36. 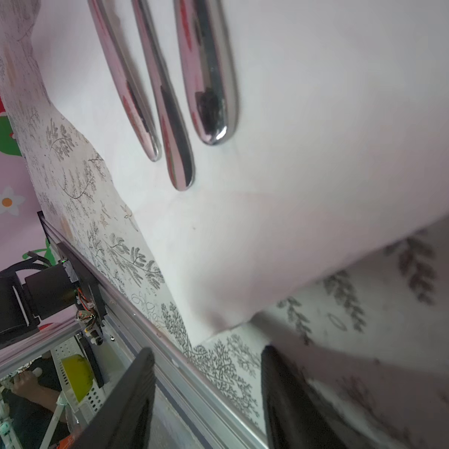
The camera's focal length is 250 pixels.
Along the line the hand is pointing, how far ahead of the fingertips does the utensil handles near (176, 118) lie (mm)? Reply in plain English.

31 millimeters more.

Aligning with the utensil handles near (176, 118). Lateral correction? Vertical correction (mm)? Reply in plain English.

You'd go 10 millimeters left and 77 millimeters up.

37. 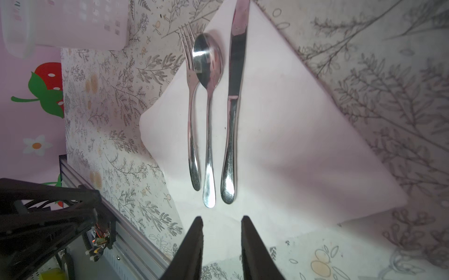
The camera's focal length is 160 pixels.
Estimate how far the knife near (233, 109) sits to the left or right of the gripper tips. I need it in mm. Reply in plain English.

Close to 12 millimeters right.

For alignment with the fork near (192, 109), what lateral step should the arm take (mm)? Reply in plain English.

32 millimeters left.

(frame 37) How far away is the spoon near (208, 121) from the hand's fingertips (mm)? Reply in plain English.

97 millimeters.

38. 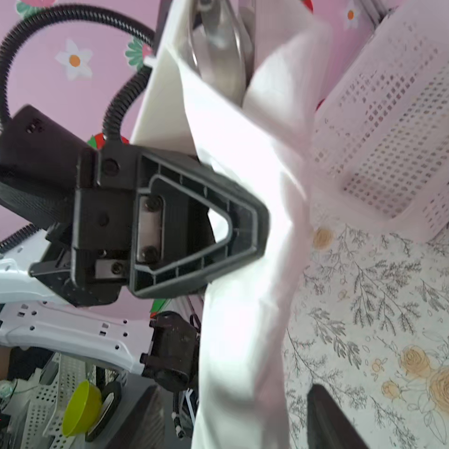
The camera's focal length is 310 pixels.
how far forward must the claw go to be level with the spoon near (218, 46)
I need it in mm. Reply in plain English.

Still 71 millimeters.

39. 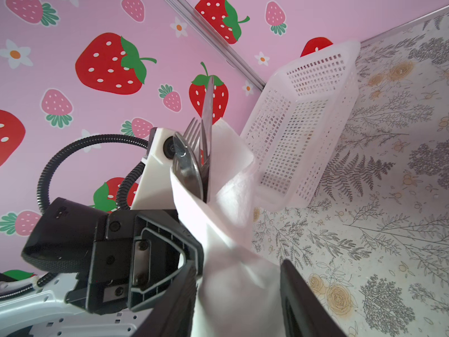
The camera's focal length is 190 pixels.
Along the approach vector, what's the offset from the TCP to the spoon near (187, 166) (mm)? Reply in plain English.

Estimated 46 millimeters.

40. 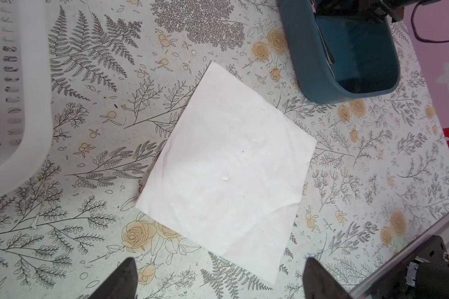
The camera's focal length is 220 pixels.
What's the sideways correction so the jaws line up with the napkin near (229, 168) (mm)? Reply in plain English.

For the napkin near (229, 168): 13 millimeters right.

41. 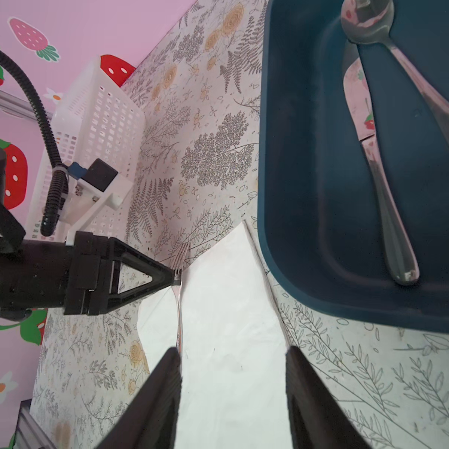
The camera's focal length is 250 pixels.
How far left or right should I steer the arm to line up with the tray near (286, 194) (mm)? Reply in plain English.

39 millimeters right to line up with the tray near (286, 194).

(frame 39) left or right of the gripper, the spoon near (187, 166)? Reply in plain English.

Pretty sure it's left.

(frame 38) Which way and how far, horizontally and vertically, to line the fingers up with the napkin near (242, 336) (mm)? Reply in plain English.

Needs 3 millimeters right and 14 millimeters up to point at the napkin near (242, 336).

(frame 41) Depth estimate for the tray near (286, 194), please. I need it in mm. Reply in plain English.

It's roughly 176 millimeters from the lens.

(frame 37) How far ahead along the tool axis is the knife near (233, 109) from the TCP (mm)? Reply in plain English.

Something like 80 millimeters.

